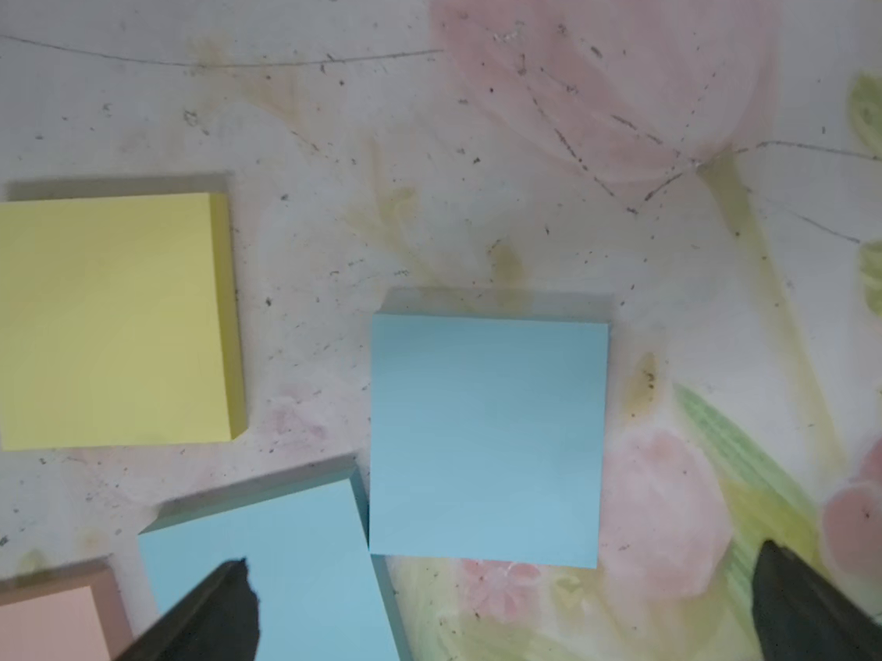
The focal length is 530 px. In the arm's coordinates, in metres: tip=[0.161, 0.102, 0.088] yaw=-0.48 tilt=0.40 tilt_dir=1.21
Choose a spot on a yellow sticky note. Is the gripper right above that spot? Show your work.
Yellow sticky note: pixel (112, 320)
Where the gripper would land: (516, 434)
Gap right in the picture ≈ -0.133 m
Gap up in the picture ≈ 0.035 m
Picture right, in the arm's axes = (cos(yaw), sin(yaw)) = (cos(-0.48), sin(-0.48)) = (0.887, -0.462)
Picture up, in the arm's axes = (-sin(yaw), cos(yaw)) = (0.462, 0.887)
Move = gap right * picture right + gap up * picture up = -0.133 * (0.887, -0.462) + 0.035 * (0.462, 0.887) = (-0.102, 0.092) m
Target = tip + move = (0.161, 0.102) + (-0.102, 0.092) = (0.059, 0.194) m
Distance to move = sqrt((-0.102)^2 + 0.092^2) = 0.137 m
Lined up (within 0.02 m)? 0.137 >= 0.02, so no
